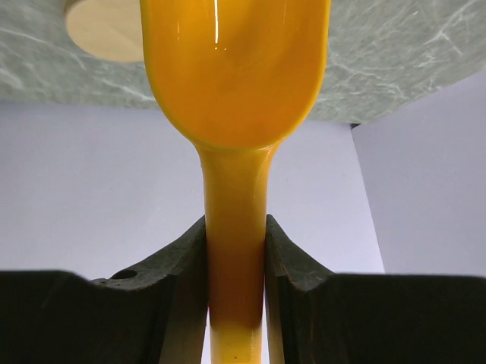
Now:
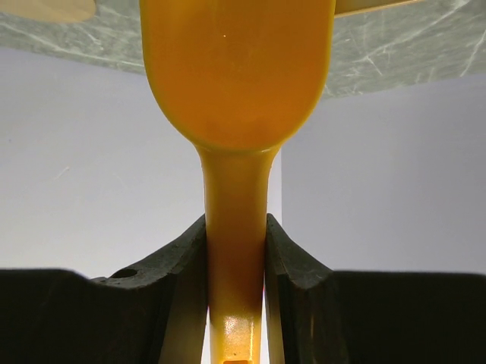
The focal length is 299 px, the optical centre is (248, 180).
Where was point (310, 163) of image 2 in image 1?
[398, 177]
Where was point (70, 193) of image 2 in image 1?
[164, 232]
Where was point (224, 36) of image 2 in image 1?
moved
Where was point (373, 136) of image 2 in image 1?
[468, 130]
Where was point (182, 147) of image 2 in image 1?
hidden
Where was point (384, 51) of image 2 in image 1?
[460, 17]
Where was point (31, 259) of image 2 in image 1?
hidden
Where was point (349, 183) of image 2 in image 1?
[452, 188]
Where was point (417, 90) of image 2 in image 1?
out of view
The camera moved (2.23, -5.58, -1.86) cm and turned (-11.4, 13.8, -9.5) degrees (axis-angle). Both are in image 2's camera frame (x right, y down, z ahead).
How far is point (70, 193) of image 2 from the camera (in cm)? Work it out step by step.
Same point in image 1: (164, 232)
Lens distortion: small
Corrected for the turn = (164, 232) rotated by (11.4, -13.8, 9.5) degrees = (77, 152)
Shift in y = 152 - 193 = -41 px
Pixels from centre = 152 - 180 = -28 px
Depth = (focal length * move down - pixels from centre * move ahead) / shift = (299 * (-5.58) - (-28) * (-1.86)) / (-41) = (-1668.42 - 52.08) / (-41) = -1720.5 / (-41) = 42.0 cm
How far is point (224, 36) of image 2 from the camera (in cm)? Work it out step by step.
Same point in image 1: it moved, so can't triangulate
Depth: about 8.4 cm
